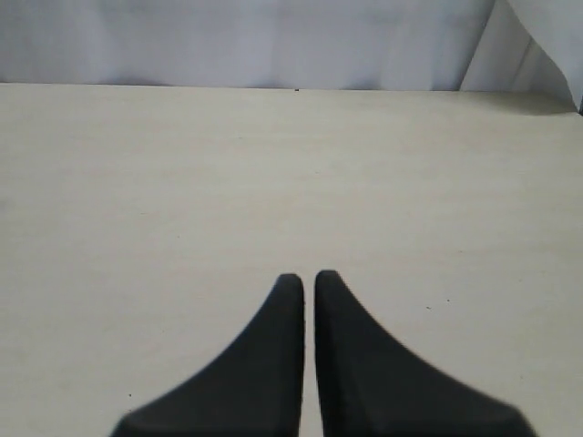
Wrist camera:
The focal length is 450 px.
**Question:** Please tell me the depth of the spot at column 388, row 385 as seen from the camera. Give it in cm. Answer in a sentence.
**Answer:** The camera is separated from the spot at column 388, row 385 by 6.4 cm.

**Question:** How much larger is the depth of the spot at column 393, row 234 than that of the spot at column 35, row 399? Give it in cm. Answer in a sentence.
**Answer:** The front-to-back separation from the spot at column 35, row 399 back to the spot at column 393, row 234 is 16.1 cm.

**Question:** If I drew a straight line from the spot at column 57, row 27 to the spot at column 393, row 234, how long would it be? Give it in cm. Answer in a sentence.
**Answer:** The spot at column 393, row 234 lies at a distance from the spot at column 57, row 27 of about 52.7 cm.

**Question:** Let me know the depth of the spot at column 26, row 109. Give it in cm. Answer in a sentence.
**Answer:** The spot at column 26, row 109 lies at roughly 57.3 cm from the camera.

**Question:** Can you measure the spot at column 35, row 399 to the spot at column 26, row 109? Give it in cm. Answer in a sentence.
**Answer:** Going straight from the spot at column 35, row 399 to the spot at column 26, row 109 covers 41.9 cm.

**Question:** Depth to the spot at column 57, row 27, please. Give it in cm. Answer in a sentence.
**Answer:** The distance from the camera to the spot at column 57, row 27 is 61.6 cm.

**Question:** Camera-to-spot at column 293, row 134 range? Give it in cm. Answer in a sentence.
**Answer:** The distance between the lens and the spot at column 293, row 134 is 58.9 cm.

